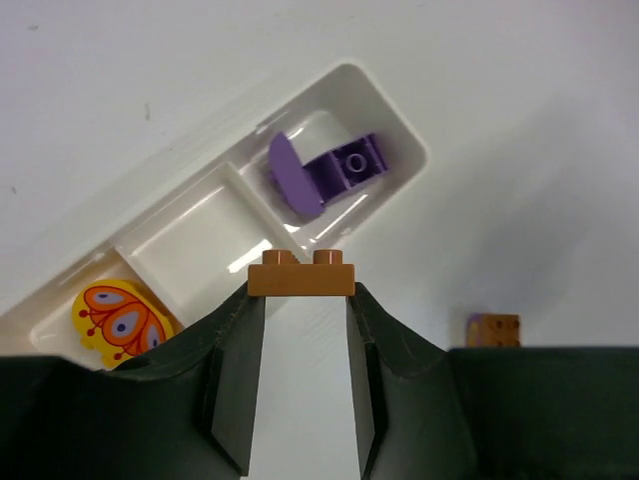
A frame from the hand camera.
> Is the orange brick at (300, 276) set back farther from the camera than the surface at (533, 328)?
No.
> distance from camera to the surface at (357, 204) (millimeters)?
316 mm.
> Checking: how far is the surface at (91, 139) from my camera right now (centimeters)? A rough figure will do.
27 cm.
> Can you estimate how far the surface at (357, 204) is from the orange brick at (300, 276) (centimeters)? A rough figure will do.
21 cm.
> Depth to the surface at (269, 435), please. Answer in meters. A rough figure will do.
0.28 m.
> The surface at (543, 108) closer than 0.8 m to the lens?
Yes.
